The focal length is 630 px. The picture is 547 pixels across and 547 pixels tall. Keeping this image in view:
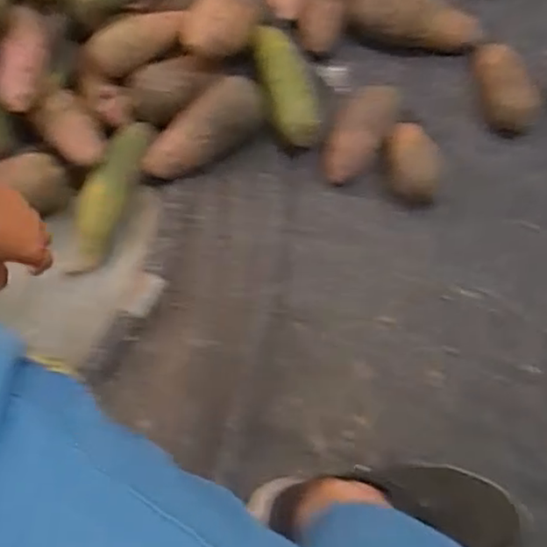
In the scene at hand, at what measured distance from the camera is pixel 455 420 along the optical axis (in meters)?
0.648

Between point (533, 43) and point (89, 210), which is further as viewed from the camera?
point (533, 43)

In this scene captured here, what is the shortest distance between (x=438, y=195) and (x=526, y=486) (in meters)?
0.330

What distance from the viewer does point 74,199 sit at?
30.00 inches

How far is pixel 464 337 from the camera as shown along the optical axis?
0.683 meters

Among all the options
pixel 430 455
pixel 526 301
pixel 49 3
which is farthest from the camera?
pixel 49 3

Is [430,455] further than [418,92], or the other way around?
[418,92]

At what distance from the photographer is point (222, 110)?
2.510ft

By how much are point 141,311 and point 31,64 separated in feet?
1.080

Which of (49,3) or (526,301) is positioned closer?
(526,301)

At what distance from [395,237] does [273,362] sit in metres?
0.212

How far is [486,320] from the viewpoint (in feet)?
2.272

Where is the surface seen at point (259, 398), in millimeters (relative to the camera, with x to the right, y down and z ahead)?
(-14, 130, 655)

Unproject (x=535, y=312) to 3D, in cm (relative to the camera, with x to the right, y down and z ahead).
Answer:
(28.8, 4.3, 70.2)

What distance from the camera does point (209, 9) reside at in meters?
0.776

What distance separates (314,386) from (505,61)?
0.497 meters

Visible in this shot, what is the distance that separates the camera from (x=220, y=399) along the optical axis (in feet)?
2.151

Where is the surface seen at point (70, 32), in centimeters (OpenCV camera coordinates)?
(-26.8, -31.8, 81.1)

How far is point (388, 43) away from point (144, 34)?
32.7 cm

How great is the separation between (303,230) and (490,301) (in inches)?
8.87

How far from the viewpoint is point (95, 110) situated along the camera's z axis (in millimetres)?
793

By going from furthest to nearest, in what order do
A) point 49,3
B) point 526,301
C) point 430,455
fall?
1. point 49,3
2. point 526,301
3. point 430,455

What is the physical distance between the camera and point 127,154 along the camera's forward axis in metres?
0.756
